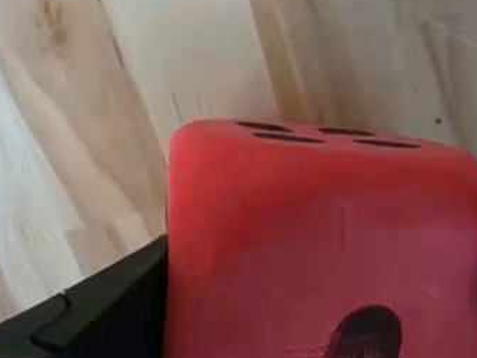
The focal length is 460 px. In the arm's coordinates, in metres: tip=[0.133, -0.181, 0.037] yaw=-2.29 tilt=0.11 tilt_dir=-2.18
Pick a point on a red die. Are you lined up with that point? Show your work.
Red die: at (330, 273)
Going straight down, the gripper lands at: (331, 251)
Error right in the image ≈ -0.004 m
Error up in the image ≈ 0.008 m (measured in the arm's xy plane; from this camera angle, the point appears below the landing spot)
Image right, in the arm's axes = (cos(yaw), sin(yaw)) = (cos(-2.29), sin(-2.29)) = (-0.659, -0.752)
Image up, in the arm's axes = (-sin(yaw), cos(yaw)) = (0.752, -0.659)
Move = error right × image right + error up × image up = -0.004 × (-0.659, -0.752) + 0.008 × (0.752, -0.659) = (0.009, -0.002) m
New position = tip + move = (0.133, -0.181) + (0.009, -0.002) = (0.142, -0.183) m
Length of the move = √(0.009² + (-0.002)²) = 0.009 m
Lined up (within 0.02 m)? 0.009 < 0.02, so yes
